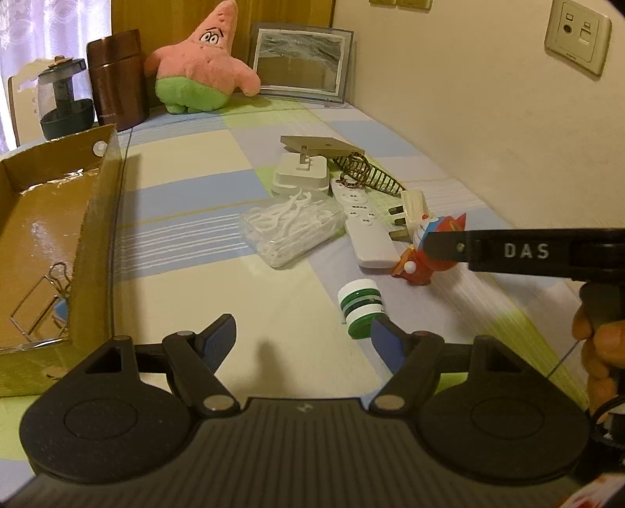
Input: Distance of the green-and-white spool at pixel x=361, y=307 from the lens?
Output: Close to 190 millimetres.
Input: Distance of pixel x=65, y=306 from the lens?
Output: Close to 168 millimetres.
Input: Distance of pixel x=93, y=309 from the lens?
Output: Close to 159 millimetres.
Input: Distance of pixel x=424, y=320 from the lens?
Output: Close to 216 millimetres.
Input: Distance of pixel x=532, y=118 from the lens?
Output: Close to 256 millimetres.
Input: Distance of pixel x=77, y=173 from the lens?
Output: Close to 321 millimetres.
